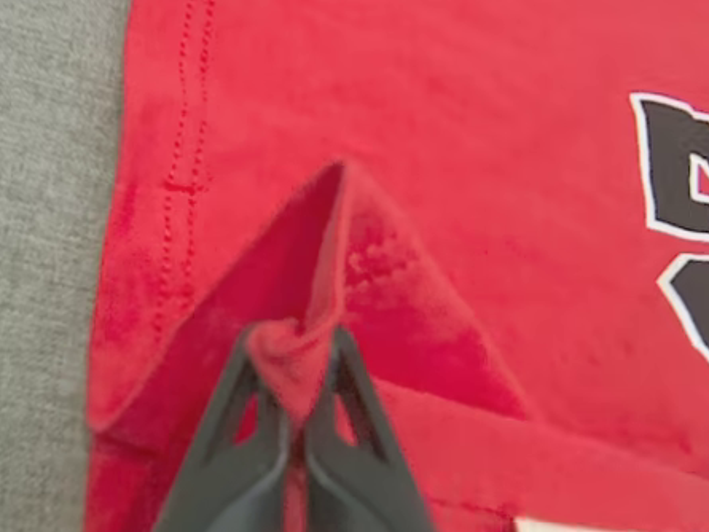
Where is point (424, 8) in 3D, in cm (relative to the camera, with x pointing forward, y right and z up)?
(20.6, 1.7, 6.6)

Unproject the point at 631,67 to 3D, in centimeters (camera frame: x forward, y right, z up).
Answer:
(24.2, 8.1, 5.8)

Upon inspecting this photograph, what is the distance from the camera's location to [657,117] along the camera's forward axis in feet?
0.79

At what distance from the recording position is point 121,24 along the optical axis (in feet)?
0.54

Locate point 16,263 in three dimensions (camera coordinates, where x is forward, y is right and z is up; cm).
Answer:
(13.7, -6.2, 0.1)

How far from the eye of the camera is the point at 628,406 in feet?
0.63

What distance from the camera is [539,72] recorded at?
0.22m

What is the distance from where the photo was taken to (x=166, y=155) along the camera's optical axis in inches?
6.09

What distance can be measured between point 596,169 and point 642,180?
0.055 feet

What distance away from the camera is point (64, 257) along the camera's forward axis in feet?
0.46

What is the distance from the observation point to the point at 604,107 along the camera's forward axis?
0.23 meters

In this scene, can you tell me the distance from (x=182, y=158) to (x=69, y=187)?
2.3cm

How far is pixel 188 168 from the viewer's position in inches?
6.13

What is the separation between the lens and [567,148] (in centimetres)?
21.7
